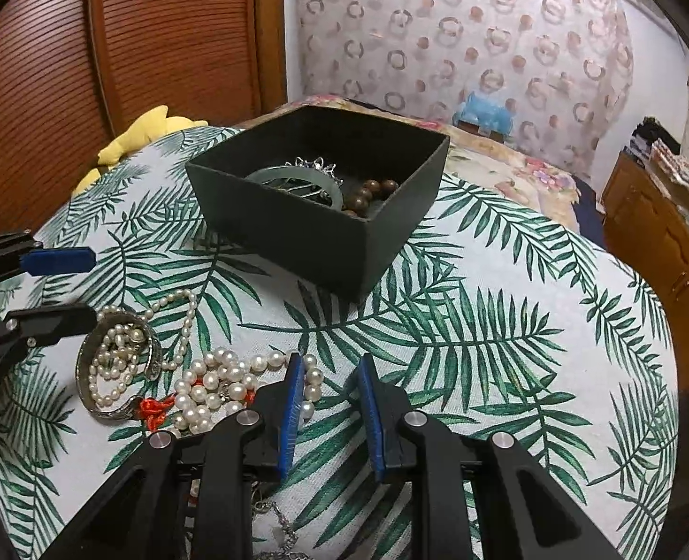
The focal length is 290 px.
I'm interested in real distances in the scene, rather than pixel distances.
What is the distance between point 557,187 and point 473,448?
124.6cm

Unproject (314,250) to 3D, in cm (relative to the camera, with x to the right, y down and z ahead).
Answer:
(-1.4, -1.4, 13.9)

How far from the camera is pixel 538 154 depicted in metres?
1.472

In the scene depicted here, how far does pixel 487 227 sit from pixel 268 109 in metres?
1.411

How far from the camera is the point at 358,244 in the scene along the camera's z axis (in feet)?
0.388

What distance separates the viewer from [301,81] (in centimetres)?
189.0

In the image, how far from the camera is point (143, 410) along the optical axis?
0.104 metres

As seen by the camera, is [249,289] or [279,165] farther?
[279,165]

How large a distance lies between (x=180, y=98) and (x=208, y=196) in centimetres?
102.6

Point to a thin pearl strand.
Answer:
(118,361)

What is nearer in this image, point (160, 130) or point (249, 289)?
point (249, 289)

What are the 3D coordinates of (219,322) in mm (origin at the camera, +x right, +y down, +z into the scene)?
(-67, 22, 144)

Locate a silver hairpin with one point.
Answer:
(317,166)

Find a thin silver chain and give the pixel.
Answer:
(288,538)

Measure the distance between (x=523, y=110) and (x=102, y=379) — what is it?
2.122m

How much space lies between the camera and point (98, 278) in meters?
0.163

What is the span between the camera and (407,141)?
7.64 inches

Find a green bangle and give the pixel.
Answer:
(296, 182)

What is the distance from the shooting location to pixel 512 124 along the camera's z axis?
144.6 centimetres

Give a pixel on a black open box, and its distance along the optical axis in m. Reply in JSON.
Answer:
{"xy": [305, 229], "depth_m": 0.130}

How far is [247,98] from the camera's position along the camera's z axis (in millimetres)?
1081

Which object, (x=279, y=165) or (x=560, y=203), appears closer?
(x=279, y=165)
